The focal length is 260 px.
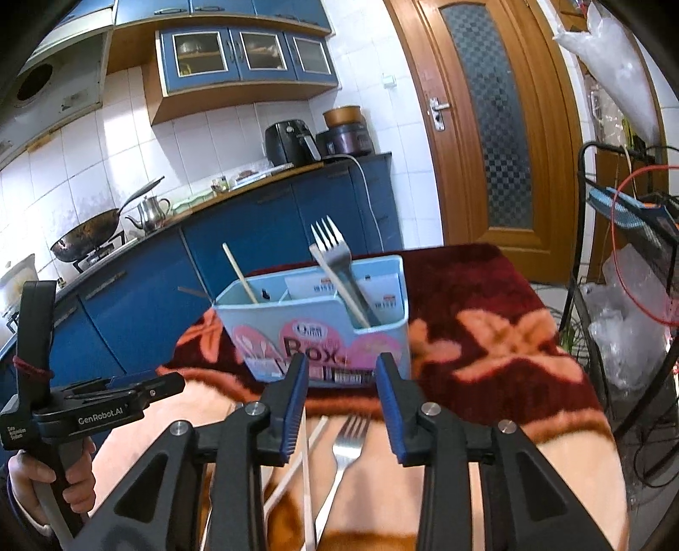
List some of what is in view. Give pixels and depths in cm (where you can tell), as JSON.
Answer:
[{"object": "light blue utensil box", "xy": [322, 326], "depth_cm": 21.8}, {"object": "wooden door", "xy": [487, 126], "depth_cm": 91.6}, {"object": "wok", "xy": [85, 237]}, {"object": "table run blue kitchen cabinets", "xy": [254, 229], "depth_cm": 85.5}, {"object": "metal teapot", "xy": [148, 211], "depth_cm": 85.8}, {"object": "fork", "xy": [346, 444], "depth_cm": 18.9}]

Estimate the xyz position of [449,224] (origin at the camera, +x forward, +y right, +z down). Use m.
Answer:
(1.320, 0.604, -0.389)

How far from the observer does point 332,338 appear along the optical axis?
0.222 m

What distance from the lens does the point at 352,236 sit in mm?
1270

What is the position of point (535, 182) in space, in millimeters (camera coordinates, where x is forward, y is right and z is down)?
(925, 964, -553)

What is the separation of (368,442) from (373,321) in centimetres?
12.3

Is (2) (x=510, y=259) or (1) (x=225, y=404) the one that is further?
(2) (x=510, y=259)

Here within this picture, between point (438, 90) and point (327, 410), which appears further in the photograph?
point (438, 90)

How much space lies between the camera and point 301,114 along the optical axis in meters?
1.449

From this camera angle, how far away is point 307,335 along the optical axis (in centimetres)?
22.6

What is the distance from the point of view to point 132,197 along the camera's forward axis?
641 millimetres

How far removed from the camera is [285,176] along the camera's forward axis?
0.862m

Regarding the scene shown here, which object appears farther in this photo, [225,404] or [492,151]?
[492,151]

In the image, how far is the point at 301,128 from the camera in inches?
43.55

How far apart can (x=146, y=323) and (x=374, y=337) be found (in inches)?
28.54

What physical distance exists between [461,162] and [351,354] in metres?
1.277

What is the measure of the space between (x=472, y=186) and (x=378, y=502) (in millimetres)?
1382

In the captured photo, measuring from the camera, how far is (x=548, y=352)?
211 millimetres
